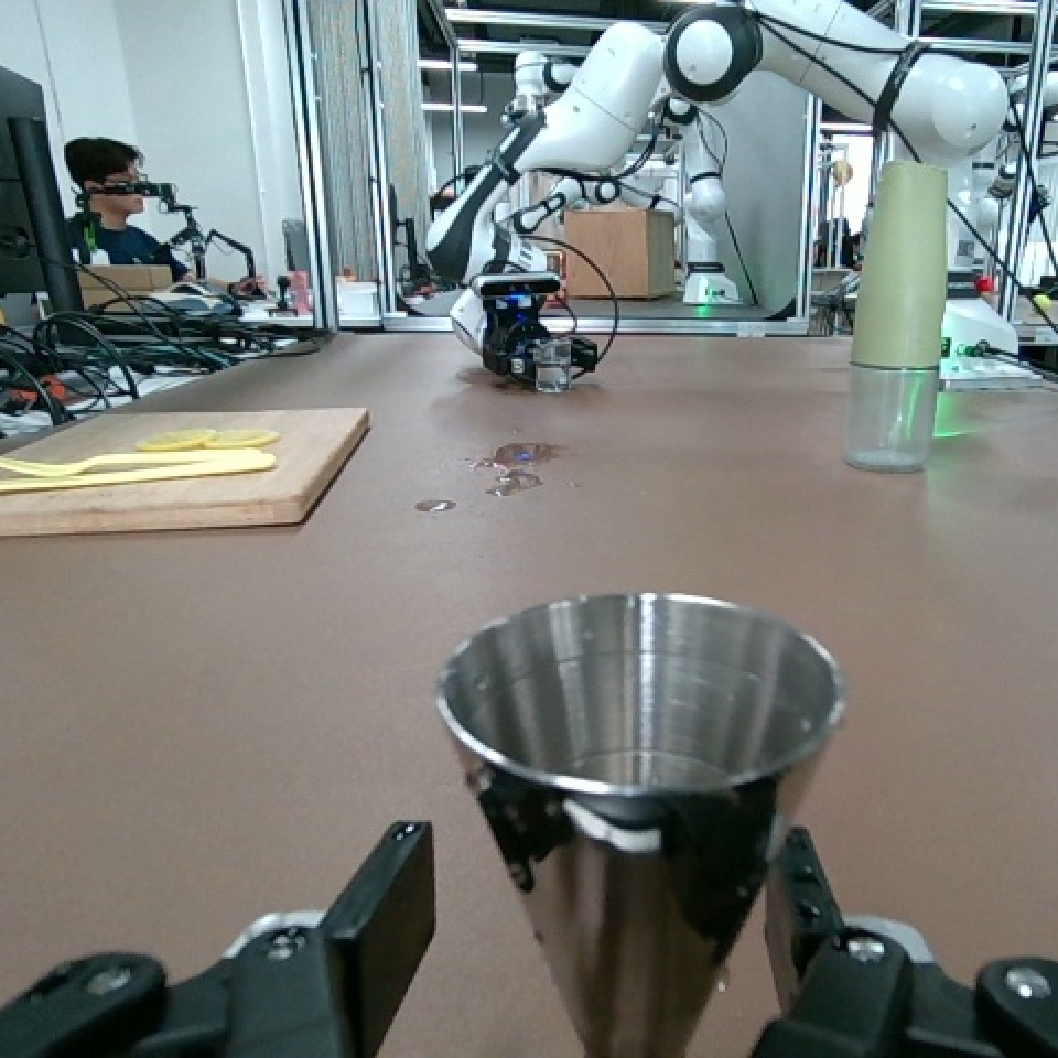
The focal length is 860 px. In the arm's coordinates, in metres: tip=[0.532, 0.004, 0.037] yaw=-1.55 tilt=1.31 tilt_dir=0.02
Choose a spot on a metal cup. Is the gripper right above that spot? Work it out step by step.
Metal cup: at (642, 732)
Spot straight below the gripper: (607, 1050)
Error right in the image ~ 0.009 m
Error up in the image ~ -0.034 m (measured parallel to the ground, though from here the point appears above the landing spot)
Image right, in the arm's axes = (cos(yaw), sin(yaw)) = (cos(-1.55), sin(-1.55)) = (0.021, -1.000)
Image up, in the arm's axes = (-sin(yaw), cos(yaw)) = (1.000, 0.021)
Move = error right * image right + error up * image up = 0.009 * (0.021, -1.000) + (-0.034) * (1.000, 0.021) = (-0.034, -0.010) m
Target = tip + move = (0.532, 0.004) + (-0.034, -0.010) = (0.498, -0.006) m
Length of the move = sqrt((-0.034)**2 + (-0.010)**2) = 0.035 m
Lined up (within 0.02 m)? 0.035 >= 0.02, so no
